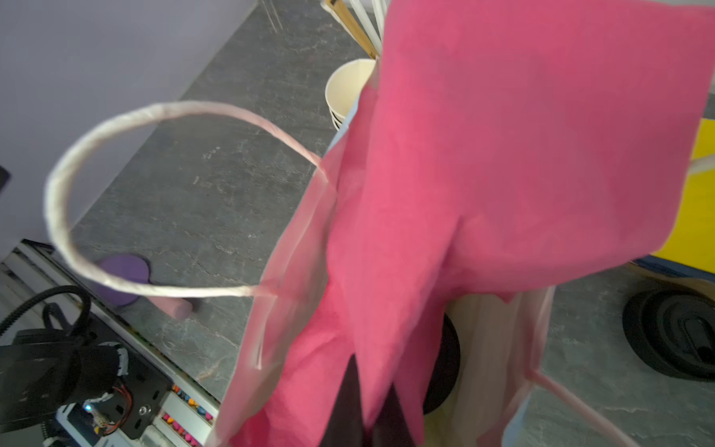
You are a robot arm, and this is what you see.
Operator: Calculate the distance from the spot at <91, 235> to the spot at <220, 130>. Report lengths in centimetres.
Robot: ~28.5 cm
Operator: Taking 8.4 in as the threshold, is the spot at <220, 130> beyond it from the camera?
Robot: yes
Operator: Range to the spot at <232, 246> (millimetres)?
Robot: ~442 mm
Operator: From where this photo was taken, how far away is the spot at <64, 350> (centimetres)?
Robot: ~31.6 cm
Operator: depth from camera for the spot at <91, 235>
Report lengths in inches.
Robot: ~19.6 in
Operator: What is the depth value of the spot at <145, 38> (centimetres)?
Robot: ~54.8 cm
